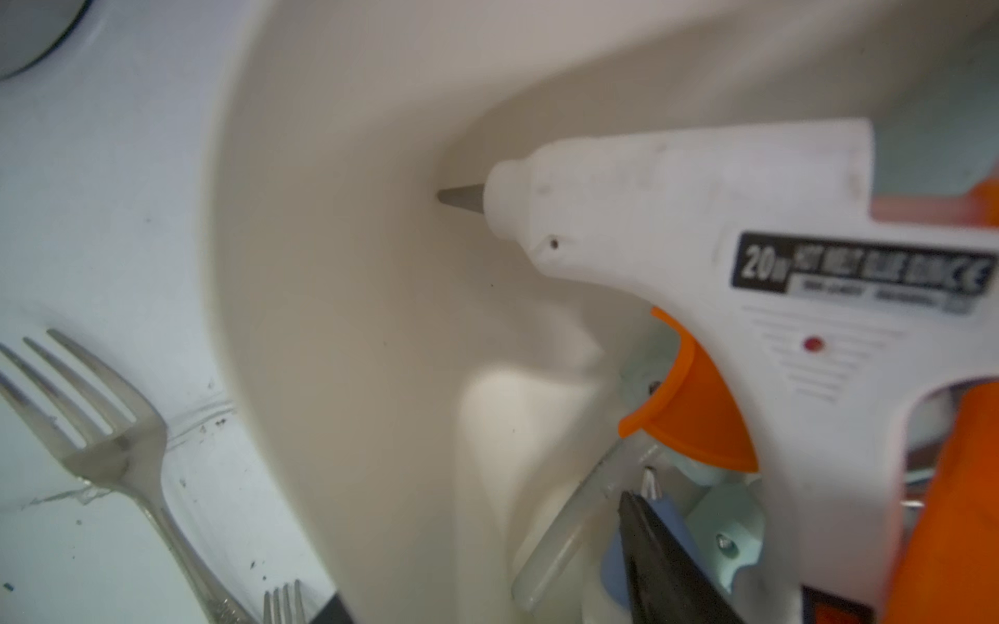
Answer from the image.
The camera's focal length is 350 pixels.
(1) displacement to the white orange-triggered plastic glue gun at pixel [837, 308], fingertip origin, gripper axes
Answer in cm. Roughly is fine. Digits only. Positive means right and down and forward.
Solution: (+5, -7, -2)
